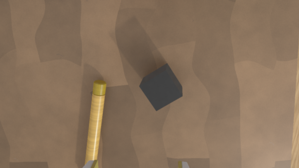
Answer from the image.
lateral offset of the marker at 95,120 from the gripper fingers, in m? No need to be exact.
0.06 m left
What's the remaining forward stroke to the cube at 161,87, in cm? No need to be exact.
13 cm
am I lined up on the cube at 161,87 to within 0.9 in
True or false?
True
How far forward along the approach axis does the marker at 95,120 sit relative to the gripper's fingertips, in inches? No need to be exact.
6 in
